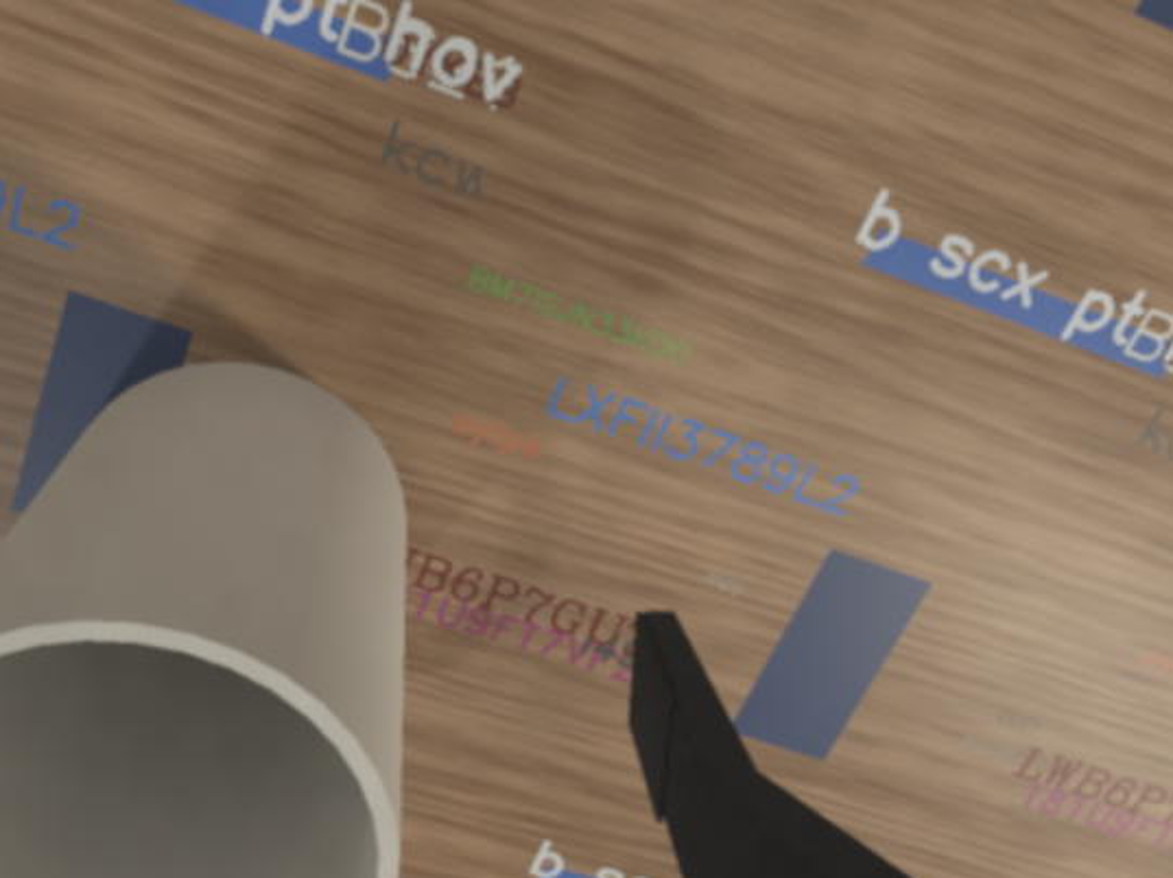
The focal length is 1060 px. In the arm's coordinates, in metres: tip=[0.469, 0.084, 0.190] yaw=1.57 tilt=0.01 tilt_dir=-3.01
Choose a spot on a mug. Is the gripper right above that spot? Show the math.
Mug: at (147, 745)
Going straight down, the gripper lands at: (325, 376)
Error right in the picture ≈ -0.038 m
Error up in the picture ≈ -0.071 m
Picture right, in the arm's axes = (cos(yaw), sin(yaw)) = (cos(1.57), sin(1.57)) = (0.001, 1.000)
Picture up, in the arm's axes = (-sin(yaw), cos(yaw)) = (-1.000, 0.001)
Move = error right * picture right + error up * picture up = -0.038 * (0.001, 1.000) + (-0.071) * (-1.000, 0.001) = (0.071, -0.038) m
Goal = tip + move = (0.469, 0.084) + (0.071, -0.038) = (0.540, 0.046) m
Distance to move = sqrt(0.071^2 + (-0.038)^2) = 0.081 m
Lined up (within 0.02 m)? 0.081 >= 0.02, so no
